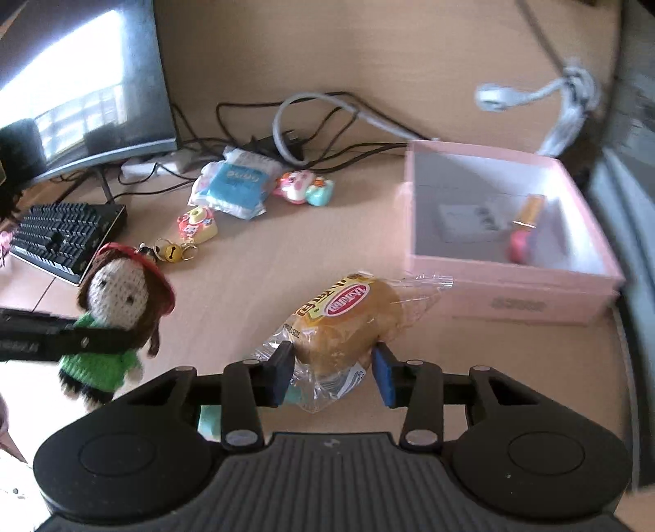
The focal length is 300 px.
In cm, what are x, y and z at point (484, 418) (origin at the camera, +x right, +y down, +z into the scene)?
(4.0, 3.5, 6.3)

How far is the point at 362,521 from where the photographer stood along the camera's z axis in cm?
3.6

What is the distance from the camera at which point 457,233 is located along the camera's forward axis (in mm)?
316

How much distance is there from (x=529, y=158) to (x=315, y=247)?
0.295 m

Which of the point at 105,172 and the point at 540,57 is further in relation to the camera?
the point at 105,172

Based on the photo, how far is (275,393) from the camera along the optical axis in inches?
3.74

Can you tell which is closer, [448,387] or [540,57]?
[448,387]

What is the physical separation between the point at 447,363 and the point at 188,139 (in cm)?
54.9

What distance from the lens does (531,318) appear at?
245 mm

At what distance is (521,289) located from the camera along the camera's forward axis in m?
0.216

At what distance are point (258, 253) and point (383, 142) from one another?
253 mm

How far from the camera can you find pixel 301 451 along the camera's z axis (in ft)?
0.176

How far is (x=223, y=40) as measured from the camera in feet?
1.123

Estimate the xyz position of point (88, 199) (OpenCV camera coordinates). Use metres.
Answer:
(-0.483, -0.162, 0.484)

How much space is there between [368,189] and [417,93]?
157mm

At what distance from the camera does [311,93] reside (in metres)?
0.382

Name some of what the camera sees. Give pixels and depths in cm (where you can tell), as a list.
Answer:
- monitor [82,82]
- blue tissue pack [238,188]: 35.8 cm
- keyboard [62,237]: 35.1 cm
- clear wrapper [348,319]
- open pink box [512,282]: 21.4 cm
- doll [119,295]: 17.7 cm

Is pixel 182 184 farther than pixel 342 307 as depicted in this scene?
Yes
